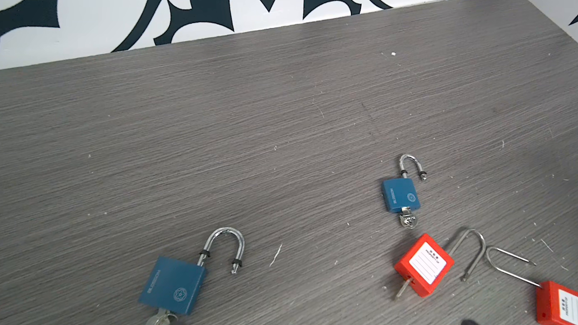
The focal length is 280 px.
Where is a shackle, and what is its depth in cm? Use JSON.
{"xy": [222, 230], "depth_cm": 28.4}
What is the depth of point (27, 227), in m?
0.270
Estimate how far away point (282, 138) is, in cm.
35.8
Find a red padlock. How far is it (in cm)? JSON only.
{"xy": [565, 308], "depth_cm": 27.4}
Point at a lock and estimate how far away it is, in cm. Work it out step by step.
Location: (402, 201)
Opposite edges: (382, 185), (416, 192)
Apparent span = √((416 − 382)² + (192 − 185)²) = 35 px
Physical span ≈ 4.0 cm
Depth = focal length × physical span / apparent span = 280 × 4.0 / 35 = 32.0 cm
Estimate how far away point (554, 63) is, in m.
0.509
